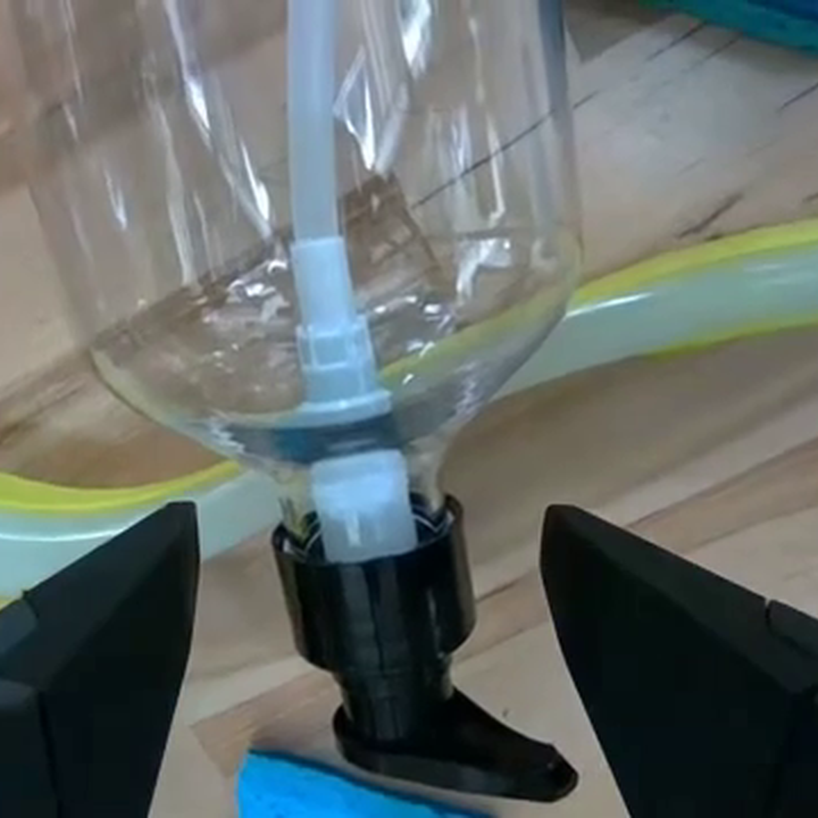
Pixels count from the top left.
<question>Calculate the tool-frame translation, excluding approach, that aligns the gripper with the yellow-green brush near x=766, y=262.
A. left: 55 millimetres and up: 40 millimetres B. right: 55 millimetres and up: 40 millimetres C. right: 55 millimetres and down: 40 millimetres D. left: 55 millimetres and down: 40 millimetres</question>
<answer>B.</answer>
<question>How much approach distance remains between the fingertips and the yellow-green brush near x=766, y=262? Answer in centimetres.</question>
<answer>1.1 centimetres</answer>
